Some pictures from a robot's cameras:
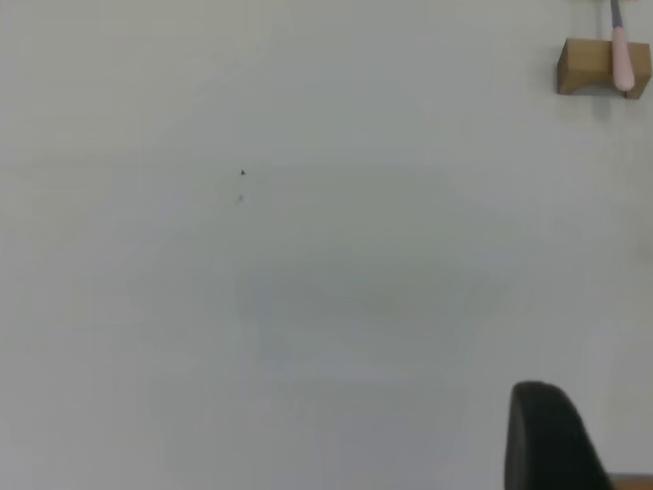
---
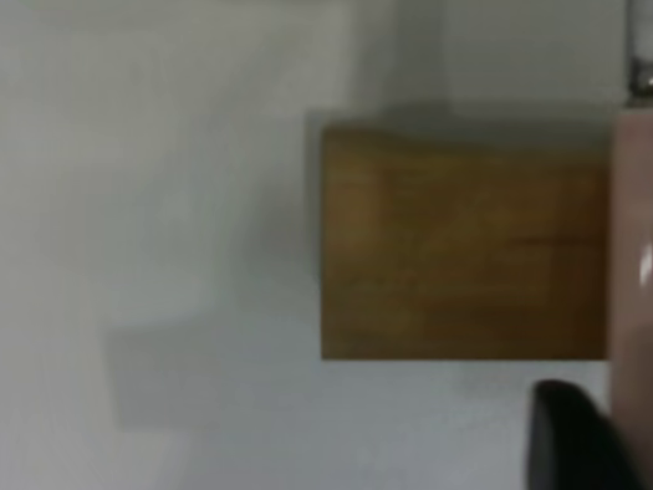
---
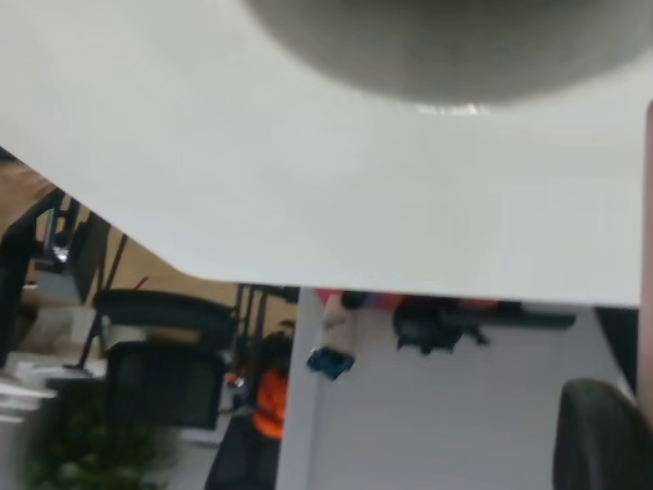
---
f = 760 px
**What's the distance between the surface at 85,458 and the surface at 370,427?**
About 3828 mm.

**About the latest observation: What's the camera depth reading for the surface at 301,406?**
I'd estimate 1451 mm.

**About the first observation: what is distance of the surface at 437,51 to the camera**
About 601 mm.

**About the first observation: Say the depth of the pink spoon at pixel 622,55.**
That's 548 mm.

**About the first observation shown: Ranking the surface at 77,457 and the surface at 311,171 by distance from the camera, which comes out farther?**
My answer is the surface at 311,171.

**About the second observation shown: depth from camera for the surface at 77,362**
It's about 161 mm away.

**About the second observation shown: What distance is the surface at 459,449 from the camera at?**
Around 169 mm.

